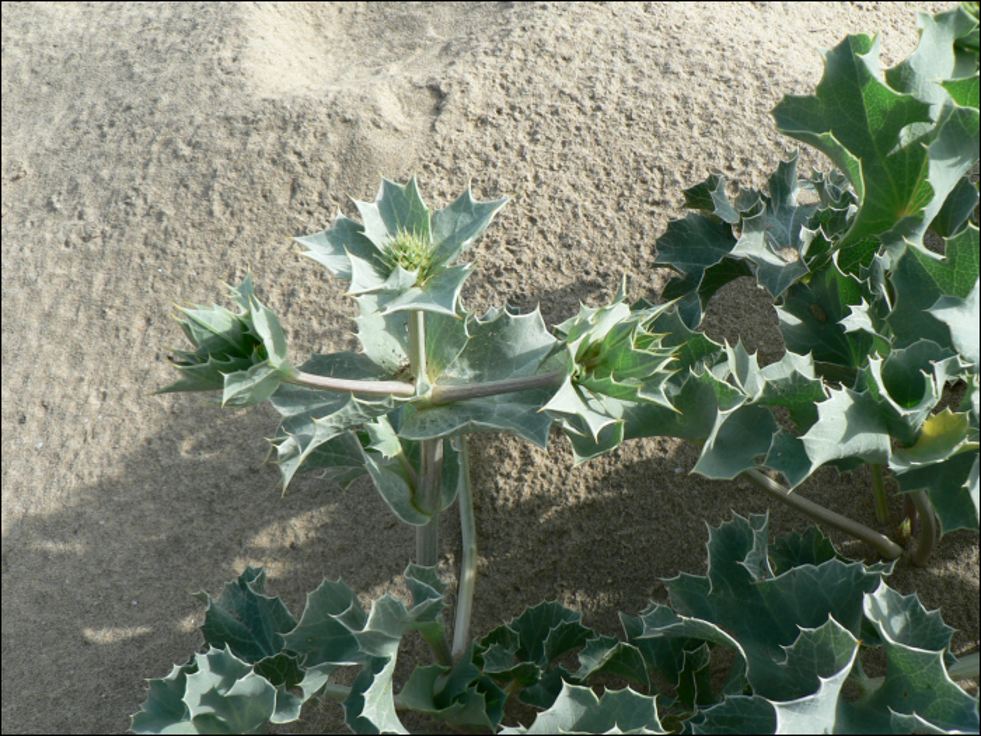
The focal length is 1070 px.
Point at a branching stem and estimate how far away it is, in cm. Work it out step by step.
Pixel: (435, 394)
Edge pixels: (286, 380), (561, 383)
Apparent size = √((561 − 286)² + (383 − 380)²) = 275 px
Actual size ≈ 7.5 cm
Depth = focal length × actual size / apparent size = 1070 × 7.5 / 275 = 29.2 cm
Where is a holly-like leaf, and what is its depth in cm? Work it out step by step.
Pixel: (758, 604)
Edge pixels: (641, 616), (876, 585)
Apparent size = √((876 − 641)² + (616 − 585)²) = 237 px
Actual size ≈ 6.7 cm
Depth = focal length × actual size / apparent size = 1070 × 6.7 / 237 = 30.2 cm
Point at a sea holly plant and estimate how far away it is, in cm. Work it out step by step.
Pixel: (430, 369)
Edge pixels: (174, 356), (695, 356)
Apparent size = 695 − 174 = 521 px
Actual size ≈ 14.3 cm
Depth = focal length × actual size / apparent size = 1070 × 14.3 / 521 = 29.4 cm
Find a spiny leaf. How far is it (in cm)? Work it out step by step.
Pixel: (862, 136)
Edge pixels: (826, 52), (896, 217)
Apparent size = √((896 − 826)² + (217 − 52)²) = 179 px
Actual size ≈ 5.2 cm
Depth = focal length × actual size / apparent size = 1070 × 5.2 / 179 = 31.1 cm
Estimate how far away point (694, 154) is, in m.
0.442
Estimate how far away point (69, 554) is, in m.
0.425
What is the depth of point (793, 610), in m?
0.296
